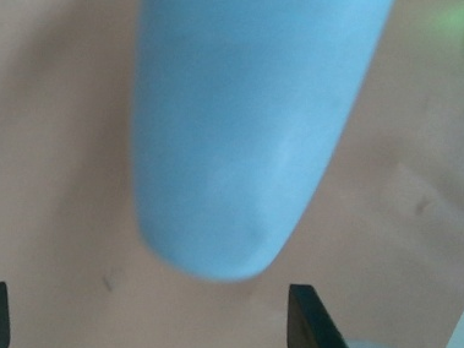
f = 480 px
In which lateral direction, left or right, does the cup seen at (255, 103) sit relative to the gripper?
right
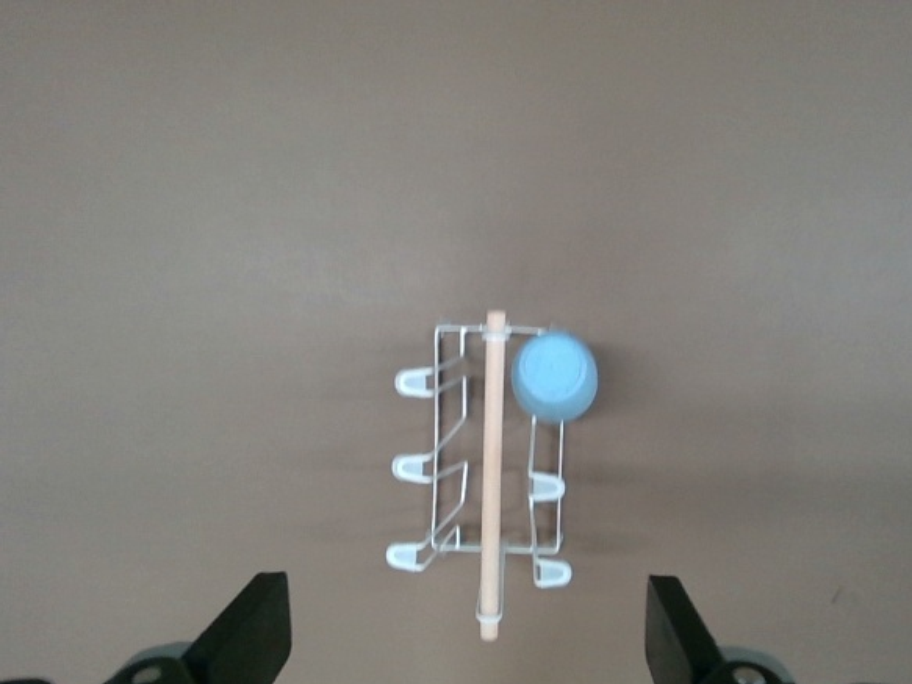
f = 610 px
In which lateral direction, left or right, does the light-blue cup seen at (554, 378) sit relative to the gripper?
right
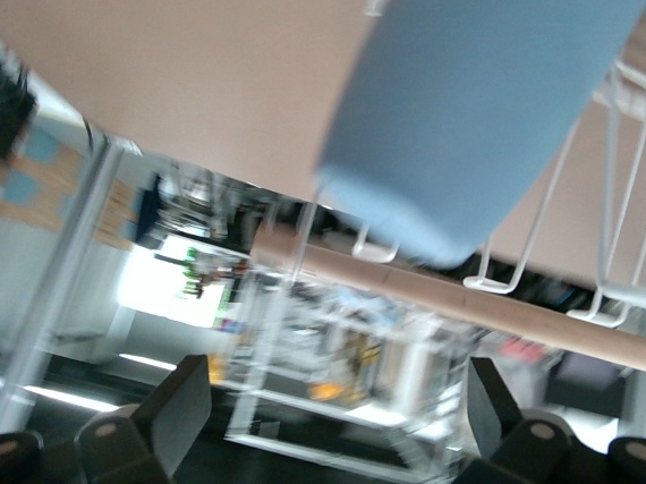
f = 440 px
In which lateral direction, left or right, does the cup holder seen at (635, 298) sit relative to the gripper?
right
